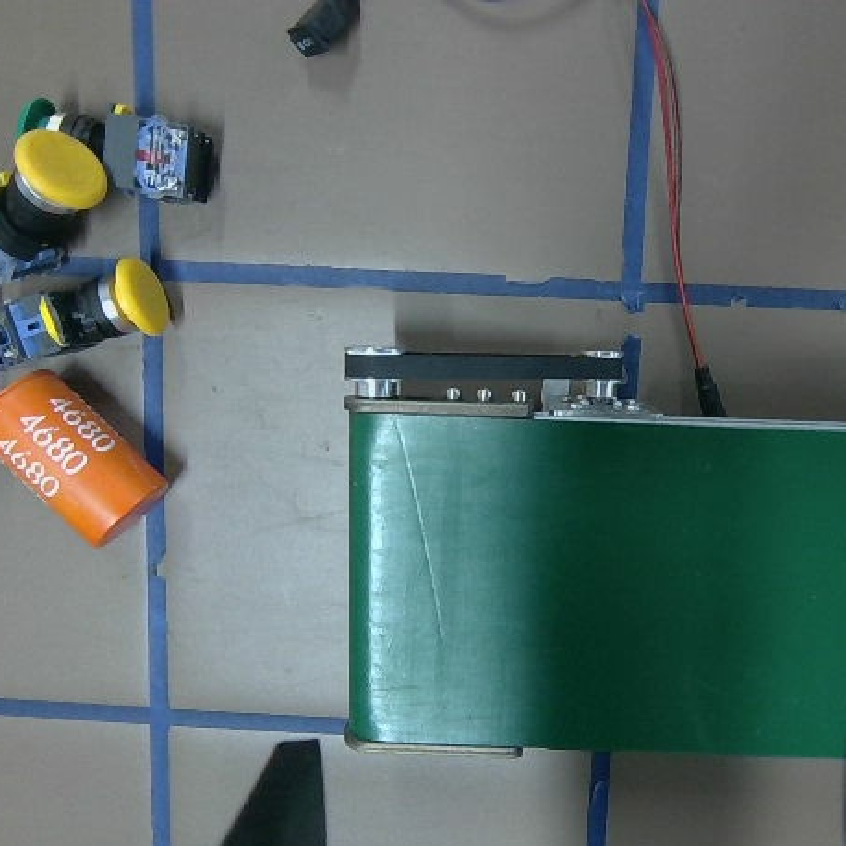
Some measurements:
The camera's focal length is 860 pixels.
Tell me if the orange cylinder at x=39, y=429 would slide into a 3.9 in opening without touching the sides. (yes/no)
Yes.

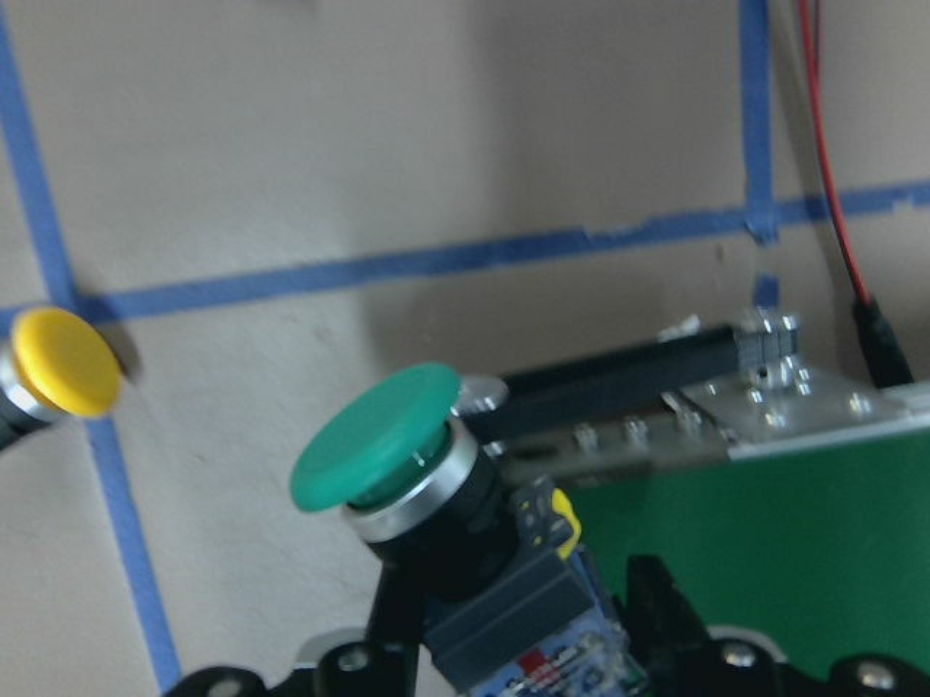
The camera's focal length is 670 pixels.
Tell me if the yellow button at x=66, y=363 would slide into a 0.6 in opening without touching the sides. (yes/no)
No.

